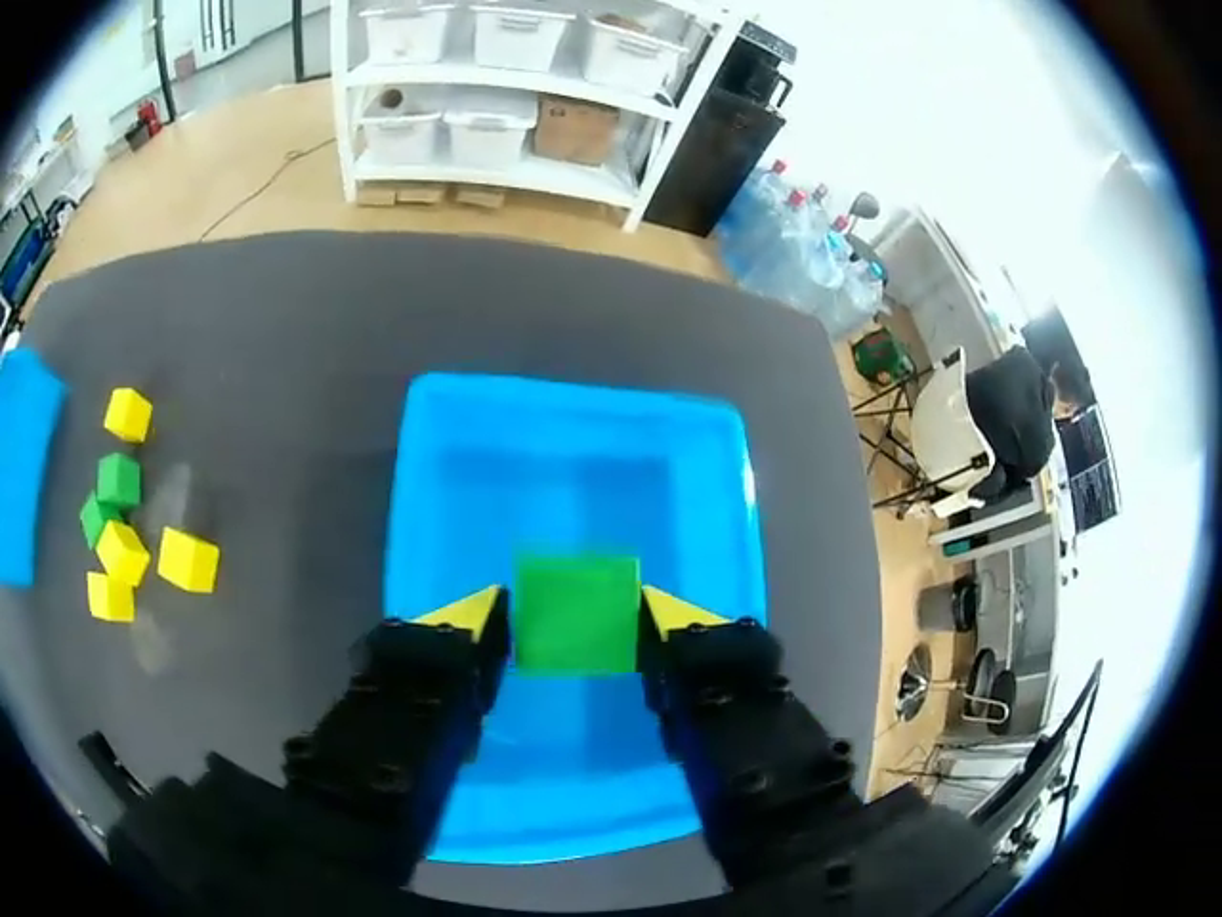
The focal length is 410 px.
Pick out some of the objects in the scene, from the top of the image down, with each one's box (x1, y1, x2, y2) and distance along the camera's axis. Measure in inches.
- white storage bin: [443, 92, 537, 170]; 39.0 in
- cardboard box: [535, 94, 621, 166]; 45.0 in
- clear plastic water bottle: [712, 160, 789, 281]; 48.4 in
- clear plastic water bottle: [741, 189, 811, 304]; 49.8 in
- clear plastic water bottle: [802, 201, 844, 288]; 43.9 in
- blue plastic tray: [384, 374, 766, 864]; 9.1 in

